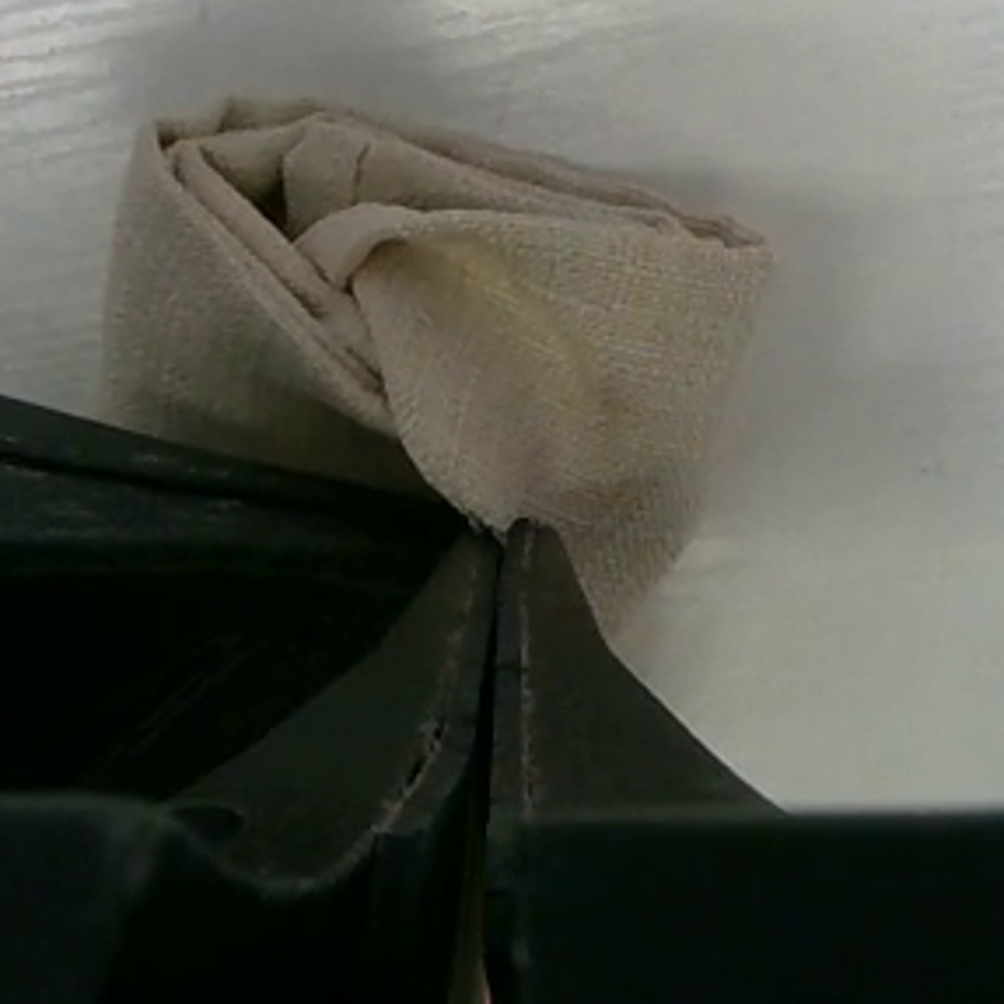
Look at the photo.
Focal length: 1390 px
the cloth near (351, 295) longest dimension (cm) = 7.2
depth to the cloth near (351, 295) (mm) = 152
